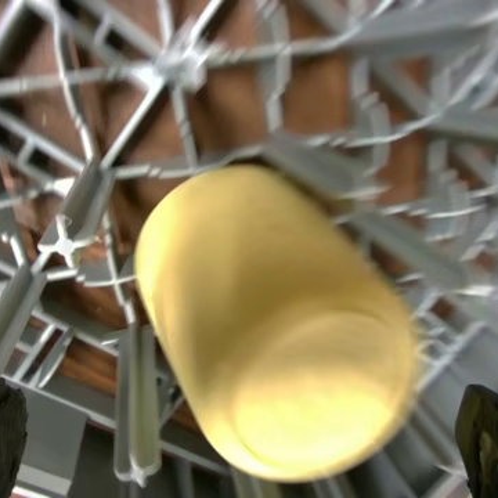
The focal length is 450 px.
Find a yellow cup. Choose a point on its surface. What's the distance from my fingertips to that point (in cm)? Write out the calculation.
Where the fingertips would meet: at (237, 409), depth ≈ 9.5 cm
Yellow cup: at (282, 323), depth ≈ 10.2 cm
Ahead = object depth - fingertip depth = 10.2 - 9.5 = 0.7 cm
Right of the fingertips ≈ 1.0 cm
Down from the fingertips ≈ -1.7 cm
Distance = √(ahead² + right² + down²) = √(0.7² + 1.0² + (-1.7)²) = 2.1 cm
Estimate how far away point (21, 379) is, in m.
0.199
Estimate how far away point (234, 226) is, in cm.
13.4
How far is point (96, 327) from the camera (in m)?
0.204
